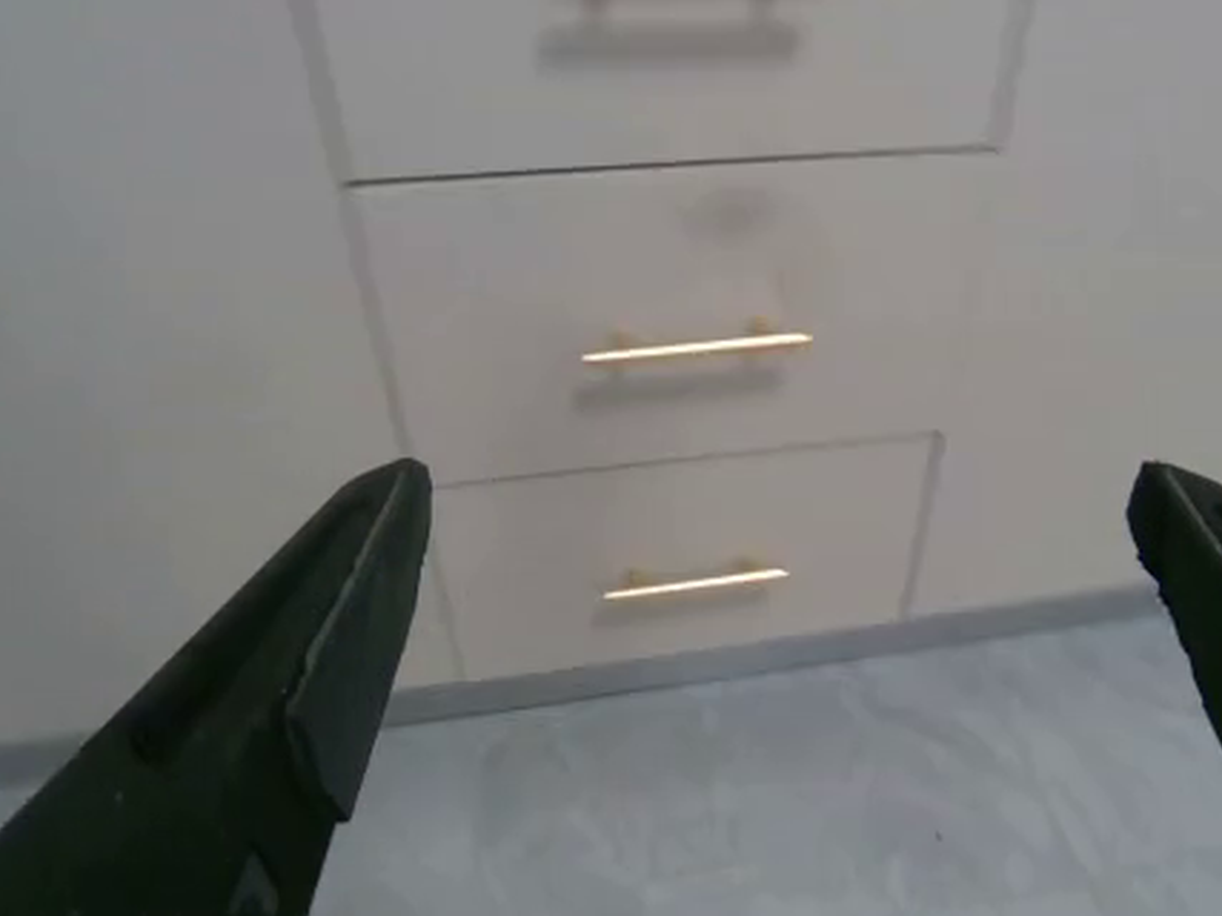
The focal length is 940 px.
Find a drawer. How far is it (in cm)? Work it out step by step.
Position in the image: (545, 539)
Opposite edges: (450, 584), (914, 533)
Apparent size = √((914 - 450)² + (584 - 533)²) = 467 px
Physical size ≈ 42.0 cm
Depth = focal length × physical size / apparent size = 940 × 42.0 / 467 = 84.5 cm
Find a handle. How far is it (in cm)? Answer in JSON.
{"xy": [751, 571], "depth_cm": 86.1}
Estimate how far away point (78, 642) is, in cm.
73.5
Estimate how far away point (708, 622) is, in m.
0.902
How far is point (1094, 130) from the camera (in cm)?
65.0
